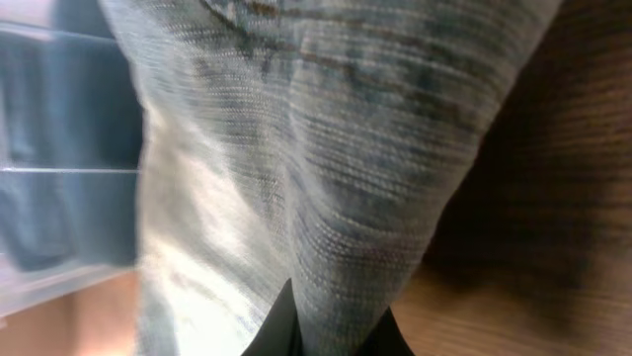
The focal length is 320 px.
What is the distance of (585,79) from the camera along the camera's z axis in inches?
3.02

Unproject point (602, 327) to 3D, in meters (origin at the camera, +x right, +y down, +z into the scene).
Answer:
(0.072, 0.037, 0.079)

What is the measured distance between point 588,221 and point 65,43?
0.294 metres

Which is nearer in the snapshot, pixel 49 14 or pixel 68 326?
pixel 49 14

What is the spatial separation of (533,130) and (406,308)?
7.3 cm

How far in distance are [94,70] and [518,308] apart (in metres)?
0.285

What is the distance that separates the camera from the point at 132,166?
241 mm

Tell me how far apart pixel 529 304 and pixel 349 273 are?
0.188ft

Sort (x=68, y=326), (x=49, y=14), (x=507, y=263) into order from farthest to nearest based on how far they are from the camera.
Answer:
1. (x=68, y=326)
2. (x=49, y=14)
3. (x=507, y=263)

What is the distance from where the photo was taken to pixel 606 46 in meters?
0.074

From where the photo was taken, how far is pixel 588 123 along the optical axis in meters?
0.077

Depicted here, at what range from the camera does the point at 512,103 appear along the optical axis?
0.088 meters

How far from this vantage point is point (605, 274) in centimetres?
7.8

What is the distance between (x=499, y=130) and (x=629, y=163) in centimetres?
2.8

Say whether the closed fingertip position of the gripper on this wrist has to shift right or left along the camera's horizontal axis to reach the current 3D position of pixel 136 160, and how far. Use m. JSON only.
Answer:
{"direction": "left", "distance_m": 0.135}

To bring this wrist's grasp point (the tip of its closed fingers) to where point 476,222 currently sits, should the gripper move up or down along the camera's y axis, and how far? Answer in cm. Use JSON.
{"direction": "up", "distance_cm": 2.1}

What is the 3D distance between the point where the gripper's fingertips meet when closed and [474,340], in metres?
0.055

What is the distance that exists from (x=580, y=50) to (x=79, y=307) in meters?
0.897

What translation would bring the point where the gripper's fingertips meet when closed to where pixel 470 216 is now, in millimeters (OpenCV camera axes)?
(49, -23, 3)

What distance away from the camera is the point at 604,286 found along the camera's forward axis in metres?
0.078

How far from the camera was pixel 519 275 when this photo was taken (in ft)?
0.296

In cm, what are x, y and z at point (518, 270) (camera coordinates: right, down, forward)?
(5.8, 2.6, 9.0)

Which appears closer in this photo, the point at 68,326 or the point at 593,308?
the point at 593,308

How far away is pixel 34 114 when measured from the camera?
0.200 meters

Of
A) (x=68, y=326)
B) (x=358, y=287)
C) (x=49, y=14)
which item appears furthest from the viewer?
(x=68, y=326)

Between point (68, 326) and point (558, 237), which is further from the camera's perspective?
point (68, 326)

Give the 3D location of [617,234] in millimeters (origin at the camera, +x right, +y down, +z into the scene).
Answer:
(72, 14, 76)
